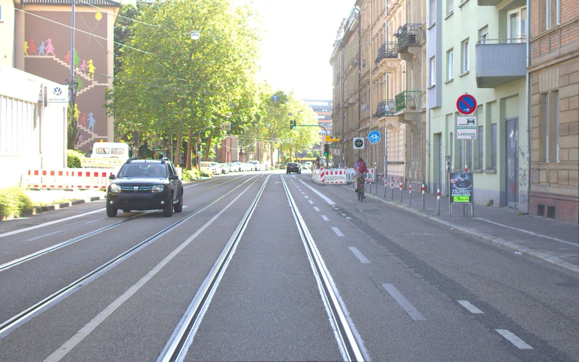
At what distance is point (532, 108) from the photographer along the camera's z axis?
30.5 m

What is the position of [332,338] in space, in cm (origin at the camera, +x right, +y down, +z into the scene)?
(39, 140, 901)

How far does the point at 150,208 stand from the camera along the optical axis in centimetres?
2847

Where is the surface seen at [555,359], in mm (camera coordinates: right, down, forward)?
(2183, 1471, 8411)

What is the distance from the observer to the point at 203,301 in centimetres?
1124

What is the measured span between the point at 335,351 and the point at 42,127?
47.9 metres

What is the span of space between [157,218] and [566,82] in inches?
439

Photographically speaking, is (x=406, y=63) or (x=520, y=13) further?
(x=406, y=63)

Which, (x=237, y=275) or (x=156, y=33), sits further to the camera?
(x=156, y=33)

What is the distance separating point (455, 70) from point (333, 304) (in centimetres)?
3462

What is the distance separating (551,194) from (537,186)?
135 cm

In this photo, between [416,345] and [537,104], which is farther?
[537,104]

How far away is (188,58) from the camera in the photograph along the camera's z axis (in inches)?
3042

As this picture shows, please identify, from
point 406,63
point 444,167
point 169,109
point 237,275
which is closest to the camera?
point 237,275

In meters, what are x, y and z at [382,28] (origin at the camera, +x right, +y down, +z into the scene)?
(7.11, -11.06, 77.45)

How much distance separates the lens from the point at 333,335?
9.32 m

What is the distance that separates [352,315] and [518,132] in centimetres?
2420

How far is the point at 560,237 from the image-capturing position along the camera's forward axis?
21.2 meters

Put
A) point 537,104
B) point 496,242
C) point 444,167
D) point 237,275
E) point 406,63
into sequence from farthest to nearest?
point 406,63 > point 444,167 > point 537,104 > point 496,242 > point 237,275

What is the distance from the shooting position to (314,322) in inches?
391

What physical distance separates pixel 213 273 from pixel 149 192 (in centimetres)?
1450

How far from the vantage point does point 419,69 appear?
5694cm

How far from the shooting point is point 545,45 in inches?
1141
